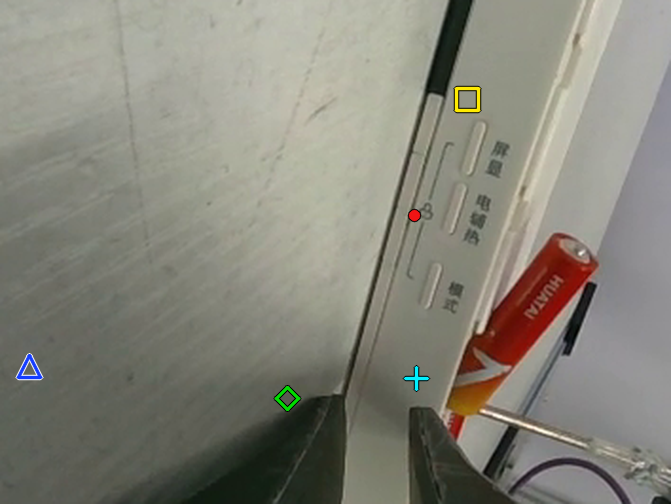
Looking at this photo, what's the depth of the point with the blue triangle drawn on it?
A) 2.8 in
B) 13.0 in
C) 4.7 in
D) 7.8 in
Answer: A)
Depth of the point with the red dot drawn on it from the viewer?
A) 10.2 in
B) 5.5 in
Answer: B)
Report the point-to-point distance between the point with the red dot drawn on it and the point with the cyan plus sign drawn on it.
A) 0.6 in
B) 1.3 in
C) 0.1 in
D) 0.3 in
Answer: B)
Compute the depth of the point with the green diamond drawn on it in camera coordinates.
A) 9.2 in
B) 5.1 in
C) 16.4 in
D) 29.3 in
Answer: B)
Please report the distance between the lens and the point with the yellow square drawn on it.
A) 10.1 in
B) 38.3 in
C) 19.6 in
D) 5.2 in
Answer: D)
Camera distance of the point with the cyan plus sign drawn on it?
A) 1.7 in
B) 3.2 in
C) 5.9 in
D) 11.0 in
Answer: C)
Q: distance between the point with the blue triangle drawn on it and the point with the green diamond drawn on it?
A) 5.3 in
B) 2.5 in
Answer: B)
